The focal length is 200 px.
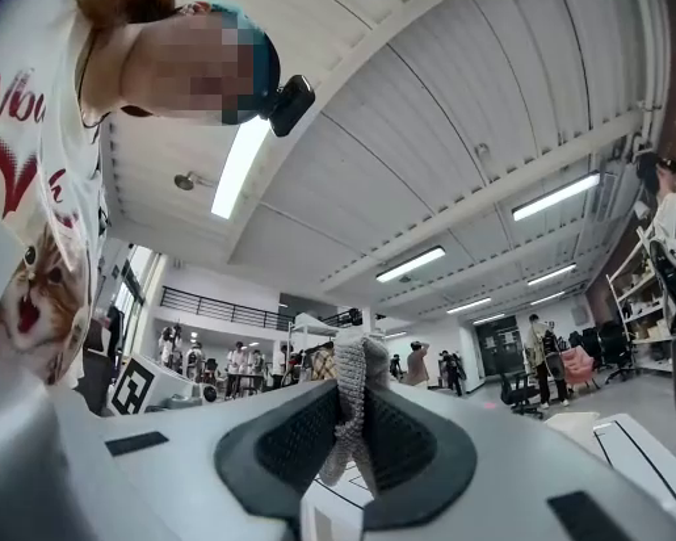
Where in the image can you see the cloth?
(352,409)

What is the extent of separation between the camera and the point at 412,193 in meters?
2.19

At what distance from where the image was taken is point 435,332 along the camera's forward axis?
5099 mm

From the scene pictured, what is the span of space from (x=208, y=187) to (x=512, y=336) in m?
7.71

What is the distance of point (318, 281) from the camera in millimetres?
4273

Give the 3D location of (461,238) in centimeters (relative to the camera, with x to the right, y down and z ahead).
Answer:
(200.5, -55.0, 288.7)

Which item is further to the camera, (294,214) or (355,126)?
(294,214)

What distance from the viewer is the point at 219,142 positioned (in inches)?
63.12

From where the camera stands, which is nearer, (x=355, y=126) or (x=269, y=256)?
(x=355, y=126)

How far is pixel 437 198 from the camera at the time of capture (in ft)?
7.30

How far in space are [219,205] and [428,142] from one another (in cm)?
213.6

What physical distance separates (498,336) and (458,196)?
17.112 feet

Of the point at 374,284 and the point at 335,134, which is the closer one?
the point at 335,134

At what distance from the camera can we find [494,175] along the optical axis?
1812 mm

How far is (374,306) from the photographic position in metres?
5.07

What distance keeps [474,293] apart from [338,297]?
397.5cm

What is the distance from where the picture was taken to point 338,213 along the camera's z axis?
8.251 ft

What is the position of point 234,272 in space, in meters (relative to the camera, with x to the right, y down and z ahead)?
(-1.921, 0.021, 3.475)
